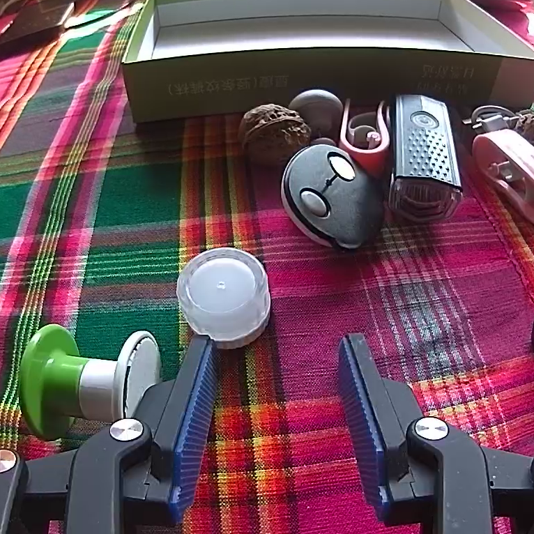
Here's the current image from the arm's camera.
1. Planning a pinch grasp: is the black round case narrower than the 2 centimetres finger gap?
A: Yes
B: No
B
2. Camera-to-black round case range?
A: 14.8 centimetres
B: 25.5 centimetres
A
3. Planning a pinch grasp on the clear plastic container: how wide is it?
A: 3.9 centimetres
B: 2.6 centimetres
B
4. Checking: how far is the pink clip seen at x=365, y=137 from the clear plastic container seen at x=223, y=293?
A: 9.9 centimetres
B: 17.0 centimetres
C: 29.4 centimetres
A
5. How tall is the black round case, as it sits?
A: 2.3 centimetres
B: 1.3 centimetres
A
